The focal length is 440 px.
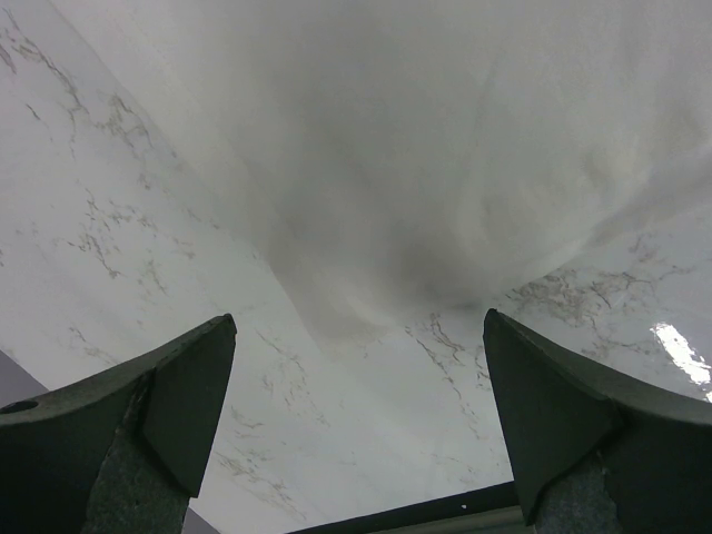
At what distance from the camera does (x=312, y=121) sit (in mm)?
141

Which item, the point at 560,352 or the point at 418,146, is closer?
the point at 560,352

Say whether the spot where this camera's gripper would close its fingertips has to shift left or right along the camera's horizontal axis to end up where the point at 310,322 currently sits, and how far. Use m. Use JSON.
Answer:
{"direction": "left", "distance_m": 0.021}

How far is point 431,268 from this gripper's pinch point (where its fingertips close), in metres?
0.032

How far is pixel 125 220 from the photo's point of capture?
0.194 metres

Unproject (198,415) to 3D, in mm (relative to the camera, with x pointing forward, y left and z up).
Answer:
(115, 44, -39)

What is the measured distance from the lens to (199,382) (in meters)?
0.116

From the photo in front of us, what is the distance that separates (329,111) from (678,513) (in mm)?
126

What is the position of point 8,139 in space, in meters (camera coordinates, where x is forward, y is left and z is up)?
(0.192, 0.157, 0.058)

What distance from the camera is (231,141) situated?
0.155 m

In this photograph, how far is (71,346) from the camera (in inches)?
10.55

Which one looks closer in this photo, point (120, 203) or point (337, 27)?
point (337, 27)

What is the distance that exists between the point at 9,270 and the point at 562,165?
28.9 cm

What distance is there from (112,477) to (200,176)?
11.8cm

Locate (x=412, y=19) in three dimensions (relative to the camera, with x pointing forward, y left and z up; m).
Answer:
(0.117, -0.013, 0.067)

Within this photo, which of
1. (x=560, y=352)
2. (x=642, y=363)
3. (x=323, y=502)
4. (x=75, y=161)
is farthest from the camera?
(x=323, y=502)

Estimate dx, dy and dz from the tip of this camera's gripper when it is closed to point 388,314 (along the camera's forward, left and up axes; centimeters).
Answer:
(2.3, -1.2, 0.1)

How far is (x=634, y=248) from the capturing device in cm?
12.8

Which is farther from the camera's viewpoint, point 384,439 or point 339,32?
point 384,439

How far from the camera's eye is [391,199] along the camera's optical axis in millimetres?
146

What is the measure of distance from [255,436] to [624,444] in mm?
220

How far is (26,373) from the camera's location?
32.0 centimetres

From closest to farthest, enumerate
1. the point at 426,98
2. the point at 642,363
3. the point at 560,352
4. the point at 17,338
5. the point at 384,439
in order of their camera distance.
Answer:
the point at 560,352, the point at 426,98, the point at 642,363, the point at 384,439, the point at 17,338

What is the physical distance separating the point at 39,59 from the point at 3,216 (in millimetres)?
100

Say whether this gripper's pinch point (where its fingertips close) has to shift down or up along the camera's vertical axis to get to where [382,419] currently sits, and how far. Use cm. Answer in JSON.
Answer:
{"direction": "down", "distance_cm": 5.3}

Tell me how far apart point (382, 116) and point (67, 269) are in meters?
0.193

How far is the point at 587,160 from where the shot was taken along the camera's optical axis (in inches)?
4.74
